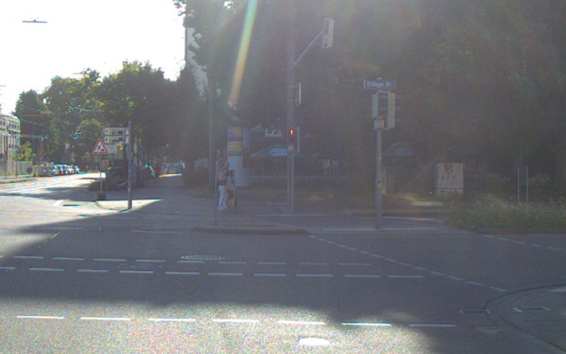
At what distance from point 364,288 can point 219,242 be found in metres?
7.67

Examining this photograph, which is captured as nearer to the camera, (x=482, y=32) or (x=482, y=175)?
(x=482, y=32)

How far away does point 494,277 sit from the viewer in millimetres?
16391

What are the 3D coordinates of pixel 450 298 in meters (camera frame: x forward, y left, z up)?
(13.86, -2.14, -1.49)

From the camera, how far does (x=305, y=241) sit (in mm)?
22375

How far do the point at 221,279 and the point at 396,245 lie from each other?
696 centimetres

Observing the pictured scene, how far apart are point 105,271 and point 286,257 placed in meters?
4.20

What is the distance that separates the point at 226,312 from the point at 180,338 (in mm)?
1893

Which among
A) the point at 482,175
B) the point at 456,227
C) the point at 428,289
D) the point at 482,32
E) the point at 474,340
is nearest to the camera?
the point at 474,340

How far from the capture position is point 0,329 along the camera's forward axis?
33.2ft

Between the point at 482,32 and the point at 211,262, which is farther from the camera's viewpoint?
the point at 482,32

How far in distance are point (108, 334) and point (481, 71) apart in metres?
34.7

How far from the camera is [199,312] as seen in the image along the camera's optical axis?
1184 centimetres

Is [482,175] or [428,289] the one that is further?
[482,175]

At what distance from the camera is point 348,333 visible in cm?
1060

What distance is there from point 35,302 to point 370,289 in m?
4.77

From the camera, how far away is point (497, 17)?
41953mm

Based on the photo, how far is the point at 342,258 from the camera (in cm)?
1898

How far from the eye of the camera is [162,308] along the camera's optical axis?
12.1 metres

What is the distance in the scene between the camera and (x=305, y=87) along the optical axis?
44739 millimetres

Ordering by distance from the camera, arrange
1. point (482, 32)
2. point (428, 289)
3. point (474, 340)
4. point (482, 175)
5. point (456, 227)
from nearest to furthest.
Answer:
point (474, 340)
point (428, 289)
point (456, 227)
point (482, 32)
point (482, 175)

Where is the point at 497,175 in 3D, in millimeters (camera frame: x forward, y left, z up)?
(73861, -14558, 127)

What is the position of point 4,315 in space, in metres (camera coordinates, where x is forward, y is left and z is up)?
(11.14, 2.95, -1.40)
